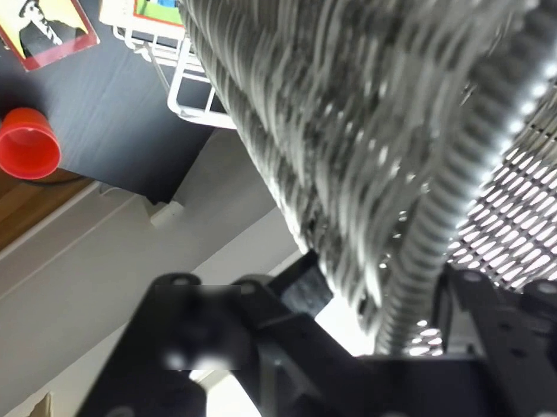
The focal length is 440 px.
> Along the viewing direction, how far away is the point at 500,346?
9.3 cm
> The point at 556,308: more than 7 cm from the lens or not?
yes
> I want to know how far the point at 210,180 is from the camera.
108.1 cm
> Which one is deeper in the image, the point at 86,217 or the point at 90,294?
the point at 86,217
